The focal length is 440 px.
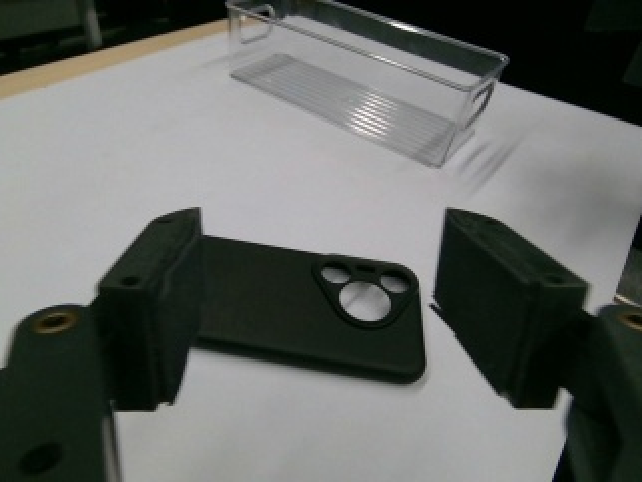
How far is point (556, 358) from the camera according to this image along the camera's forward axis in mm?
80

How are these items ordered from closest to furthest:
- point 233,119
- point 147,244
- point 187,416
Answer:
point 147,244 → point 187,416 → point 233,119

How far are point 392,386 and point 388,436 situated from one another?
1.04 inches

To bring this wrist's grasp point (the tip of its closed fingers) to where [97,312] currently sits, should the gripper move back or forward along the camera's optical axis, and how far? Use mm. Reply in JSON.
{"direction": "back", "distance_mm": 39}

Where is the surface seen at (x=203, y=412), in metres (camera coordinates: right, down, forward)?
(-0.055, 0.080, 0.201)

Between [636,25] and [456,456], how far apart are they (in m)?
0.31

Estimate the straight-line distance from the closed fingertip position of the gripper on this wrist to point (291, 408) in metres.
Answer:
0.13

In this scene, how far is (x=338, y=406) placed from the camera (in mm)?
213

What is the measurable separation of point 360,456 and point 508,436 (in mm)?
75

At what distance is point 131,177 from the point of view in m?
0.32

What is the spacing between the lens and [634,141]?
47.1 centimetres

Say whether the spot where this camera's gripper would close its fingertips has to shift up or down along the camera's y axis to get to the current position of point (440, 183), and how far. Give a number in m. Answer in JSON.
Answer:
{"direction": "up", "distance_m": 0.050}

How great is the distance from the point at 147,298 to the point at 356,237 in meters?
0.24

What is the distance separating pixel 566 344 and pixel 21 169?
0.36 meters

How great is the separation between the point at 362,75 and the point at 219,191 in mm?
163

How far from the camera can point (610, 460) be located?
6.4cm

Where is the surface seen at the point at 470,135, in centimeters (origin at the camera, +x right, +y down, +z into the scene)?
(14.2, -10.1, 42.4)

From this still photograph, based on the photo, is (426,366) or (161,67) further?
(161,67)

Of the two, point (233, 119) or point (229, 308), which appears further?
point (233, 119)

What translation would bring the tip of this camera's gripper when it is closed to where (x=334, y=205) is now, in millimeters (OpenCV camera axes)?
(6, -28, 217)

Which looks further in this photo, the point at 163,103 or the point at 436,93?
the point at 163,103

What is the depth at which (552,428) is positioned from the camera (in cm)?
22.1

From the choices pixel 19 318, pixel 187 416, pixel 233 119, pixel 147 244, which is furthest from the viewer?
pixel 233 119

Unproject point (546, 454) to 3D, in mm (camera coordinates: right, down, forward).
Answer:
(106, 101, 210)

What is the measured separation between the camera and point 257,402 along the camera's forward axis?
0.684ft

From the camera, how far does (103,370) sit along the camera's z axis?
62 millimetres

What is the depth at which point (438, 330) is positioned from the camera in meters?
0.26
